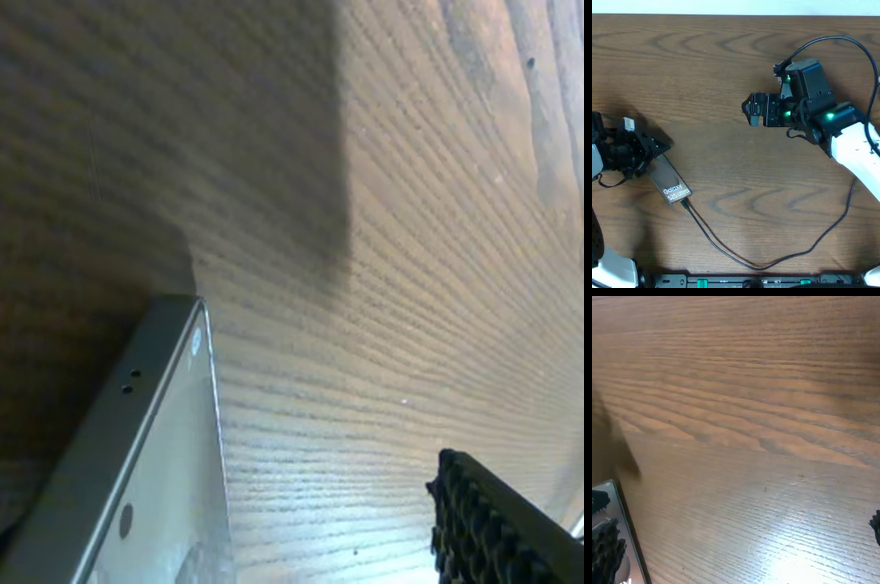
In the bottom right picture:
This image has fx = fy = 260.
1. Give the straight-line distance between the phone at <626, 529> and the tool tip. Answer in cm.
28.3
